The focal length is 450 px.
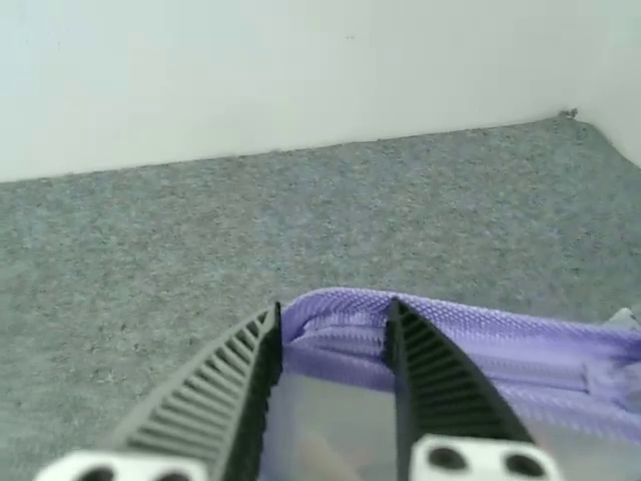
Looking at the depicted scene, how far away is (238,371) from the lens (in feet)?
0.317

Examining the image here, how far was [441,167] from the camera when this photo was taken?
52.4 centimetres

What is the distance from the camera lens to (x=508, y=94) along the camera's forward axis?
2.081 ft

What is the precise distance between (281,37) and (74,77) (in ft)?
0.618

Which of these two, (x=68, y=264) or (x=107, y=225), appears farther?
(x=107, y=225)

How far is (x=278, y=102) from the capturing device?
0.486 metres

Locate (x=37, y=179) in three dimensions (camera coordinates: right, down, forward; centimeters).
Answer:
(-25.9, -5.6, 41.7)

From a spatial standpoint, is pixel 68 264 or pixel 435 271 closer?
pixel 68 264

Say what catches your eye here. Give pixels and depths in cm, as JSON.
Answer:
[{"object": "wall", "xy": [301, 70], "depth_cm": 47.1}]

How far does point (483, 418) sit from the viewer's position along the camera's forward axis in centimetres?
8.2

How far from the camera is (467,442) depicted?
0.244 ft

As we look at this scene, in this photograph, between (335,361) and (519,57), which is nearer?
(335,361)

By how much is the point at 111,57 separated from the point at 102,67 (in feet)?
0.039

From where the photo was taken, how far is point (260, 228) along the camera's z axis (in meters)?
0.416

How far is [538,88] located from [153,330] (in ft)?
1.998

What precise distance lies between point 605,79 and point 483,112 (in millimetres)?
200

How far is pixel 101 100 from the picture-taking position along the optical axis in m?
0.408

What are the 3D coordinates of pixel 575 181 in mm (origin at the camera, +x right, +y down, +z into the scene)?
(306, -71, 544)
